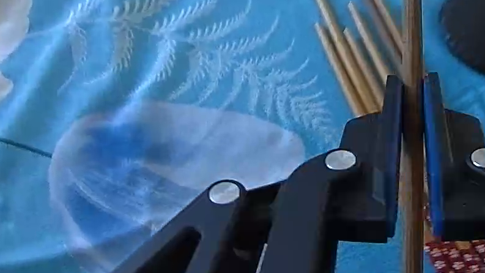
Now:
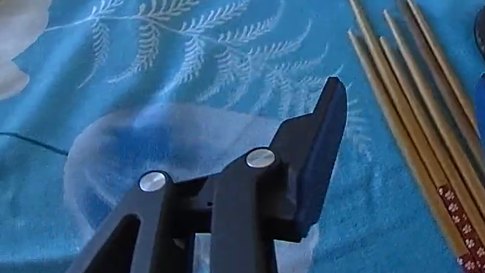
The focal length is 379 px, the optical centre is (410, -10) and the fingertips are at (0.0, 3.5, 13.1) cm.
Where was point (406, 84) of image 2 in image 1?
[370, 75]
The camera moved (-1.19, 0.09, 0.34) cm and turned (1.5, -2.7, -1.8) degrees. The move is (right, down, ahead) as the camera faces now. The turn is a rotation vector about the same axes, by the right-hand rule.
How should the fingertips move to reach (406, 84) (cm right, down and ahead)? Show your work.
Match in image 1: (370, 75)
Lens distortion: small
Without the rotation = (370, 75) rotated by (-1.5, 2.7, 1.8) degrees = (385, 84)
Shift in x = 385 - 406 = -21 px
Pixels from centre = 385 - 410 = -25 px
Depth = (focal length × move right - pixels from centre × move ahead) / shift = (379 × (-1.19) - (-25) × 0.34) / (-21) = (-451.01 - (-8.5)) / (-21) = -442.51 / (-21) = 21.1 cm
Right of the camera ≈ -0.2 cm
Down from the camera ≈ 5.4 cm
Offset = (right, down, depth) - fingertips = (-0.2, 5.4, 21.1) - (0.0, 3.5, 13.1) = (-0.2, 1.9, 8.0) cm
Between the fingers? no
